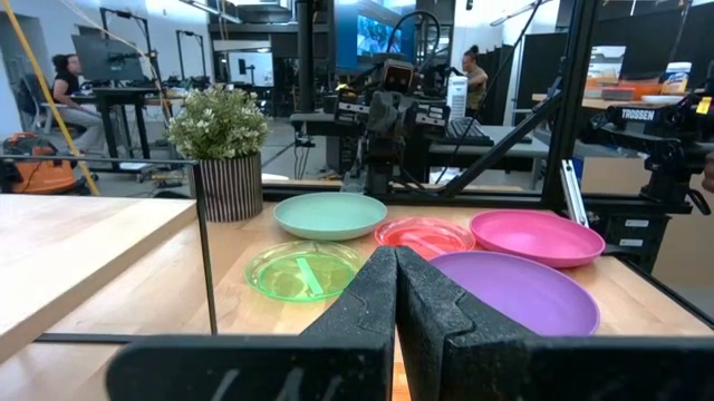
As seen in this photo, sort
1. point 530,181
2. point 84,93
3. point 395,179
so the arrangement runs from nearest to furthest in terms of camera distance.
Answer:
point 395,179
point 530,181
point 84,93

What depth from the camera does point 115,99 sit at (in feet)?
12.549

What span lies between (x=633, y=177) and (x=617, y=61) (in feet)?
3.132

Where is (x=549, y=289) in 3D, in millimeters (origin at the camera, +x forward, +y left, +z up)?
(436, -230, -103)

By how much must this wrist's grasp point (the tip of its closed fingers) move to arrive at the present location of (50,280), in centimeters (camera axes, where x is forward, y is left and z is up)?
(8.3, 17.7, -2.2)

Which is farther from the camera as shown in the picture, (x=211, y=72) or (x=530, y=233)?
(x=211, y=72)

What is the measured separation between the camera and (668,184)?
0.743m

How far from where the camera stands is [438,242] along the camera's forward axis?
59.5 centimetres

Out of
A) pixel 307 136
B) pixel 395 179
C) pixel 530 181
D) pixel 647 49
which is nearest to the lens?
pixel 395 179

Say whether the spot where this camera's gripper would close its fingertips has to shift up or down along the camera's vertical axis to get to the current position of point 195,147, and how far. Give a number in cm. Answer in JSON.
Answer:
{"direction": "up", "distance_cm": 11.6}

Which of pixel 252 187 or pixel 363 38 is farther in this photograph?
pixel 363 38

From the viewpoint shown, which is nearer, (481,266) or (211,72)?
(481,266)

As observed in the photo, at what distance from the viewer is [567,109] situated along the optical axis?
69.9 cm

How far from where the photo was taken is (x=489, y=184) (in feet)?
3.270

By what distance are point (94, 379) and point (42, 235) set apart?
0.494ft

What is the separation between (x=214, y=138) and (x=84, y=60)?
4237 mm

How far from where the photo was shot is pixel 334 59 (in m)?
0.994

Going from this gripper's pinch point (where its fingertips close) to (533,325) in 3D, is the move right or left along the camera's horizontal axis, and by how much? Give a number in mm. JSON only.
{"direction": "right", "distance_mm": 174}

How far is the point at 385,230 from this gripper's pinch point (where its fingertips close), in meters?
0.519

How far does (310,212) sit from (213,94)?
26.8 centimetres

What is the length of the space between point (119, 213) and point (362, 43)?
2.950ft

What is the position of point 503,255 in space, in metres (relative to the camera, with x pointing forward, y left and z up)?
(0.496, -0.198, -0.071)

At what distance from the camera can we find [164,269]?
499 millimetres

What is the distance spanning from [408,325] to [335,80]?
1.035 metres

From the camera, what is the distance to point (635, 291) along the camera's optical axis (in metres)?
0.460

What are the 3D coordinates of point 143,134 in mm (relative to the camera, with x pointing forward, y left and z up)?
(4248, 2565, 828)

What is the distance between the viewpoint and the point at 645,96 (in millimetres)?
2035
